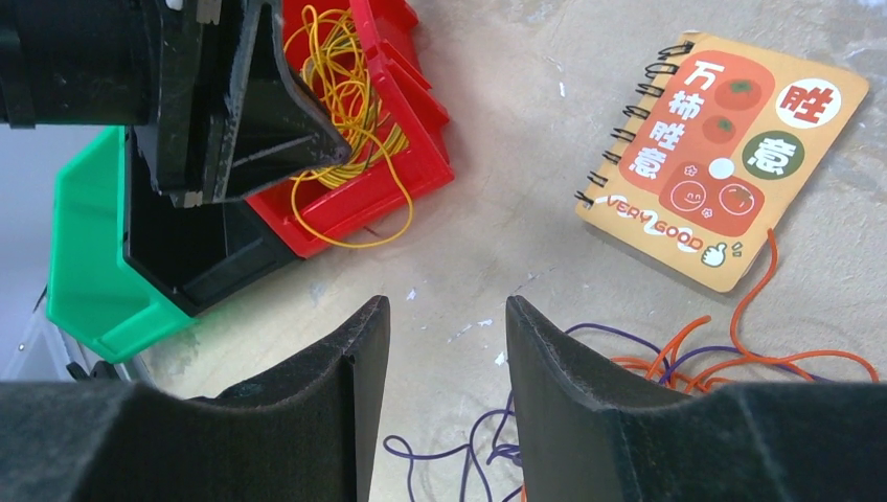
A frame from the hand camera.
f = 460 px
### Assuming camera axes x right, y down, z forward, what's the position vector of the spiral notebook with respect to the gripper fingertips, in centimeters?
[13.2, -8.1, 5.1]

